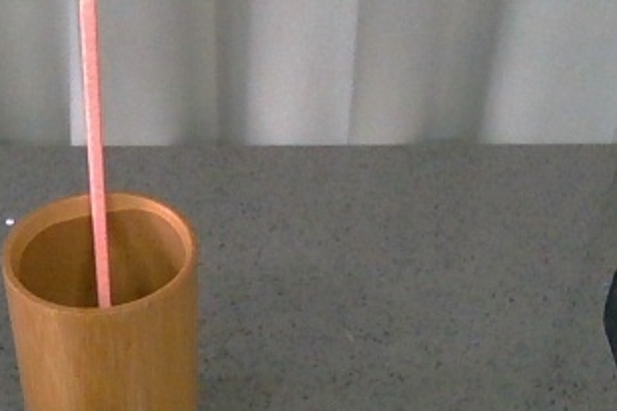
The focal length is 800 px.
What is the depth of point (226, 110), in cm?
66.7
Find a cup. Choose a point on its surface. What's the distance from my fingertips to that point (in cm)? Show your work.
Where the fingertips would meet: at (261, 284), depth ≈ 10.0 cm
Cup: at (106, 374), depth ≈ 32.2 cm
Ahead = object depth - fingertip depth = 32.2 - 10.0 = 22.2 cm
Right of the fingertips ≈ -4.5 cm
Down from the fingertips ≈ 8.6 cm
Distance = sqrt(ahead^2 + right^2 + down^2) = sqrt(22.2^2 + (-4.5)^2 + 8.6^2) = 24.2 cm
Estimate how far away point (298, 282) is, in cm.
51.0
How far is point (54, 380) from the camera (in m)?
0.329
